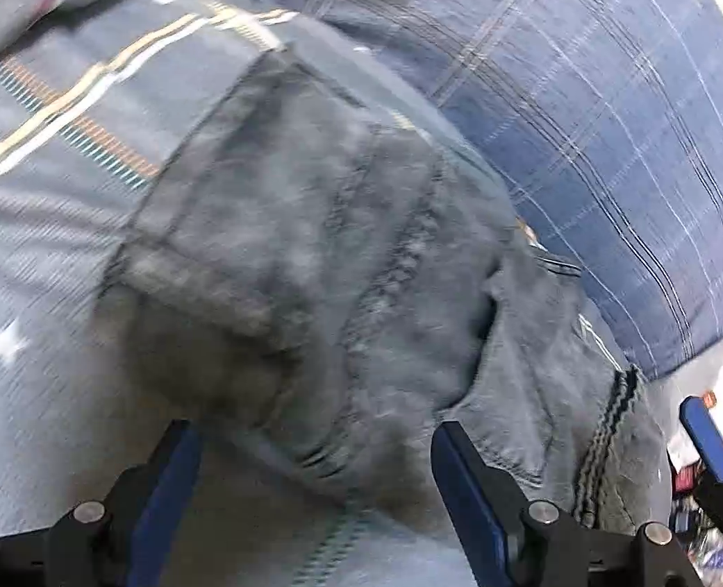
Which of the spot at pixel [417, 75] and the spot at pixel [71, 408] is at the greater distance from the camera?
=> the spot at pixel [417, 75]
Distance of the spot at pixel [369, 55] from camera < 21 centimetres?
=> no
Depth to the spot at pixel [149, 173], please. A rough figure will do. Don't use digits.
=> seventeen centimetres
What's the range from the camera to the spot at pixel [48, 184]? A rough figure will do. Don't use digits.
=> fourteen centimetres
The spot at pixel [144, 194] vs the spot at pixel [205, 549]: is the first one farther from the camera?
=> yes
dist the spot at pixel [48, 184] to the spot at pixel [149, 173]? A rough figure will do. Don't use digits.
=> five centimetres
How far from the spot at pixel [417, 75] is the spot at pixel [71, 408]? A rough figure will do. Don't use digits.
=> forty-two centimetres
Calculate the distance from the spot at pixel [205, 549] to the spot at pixel [369, 55]. A rough figure will do. Don't use digits.
=> forty-three centimetres
